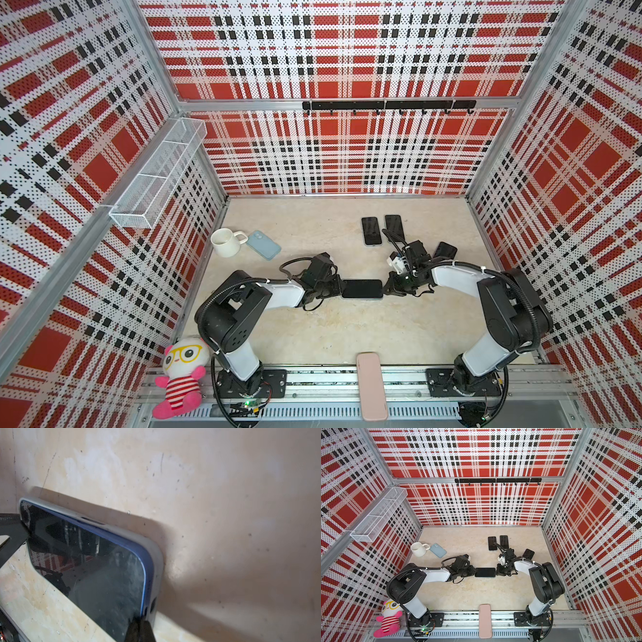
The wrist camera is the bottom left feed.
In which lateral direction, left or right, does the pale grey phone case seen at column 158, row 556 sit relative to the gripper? Right, no doubt.
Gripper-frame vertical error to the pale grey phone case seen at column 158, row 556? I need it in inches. A correction of 1.6 inches up.
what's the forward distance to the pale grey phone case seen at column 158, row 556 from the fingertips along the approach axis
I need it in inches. Around 0.6 inches to go.
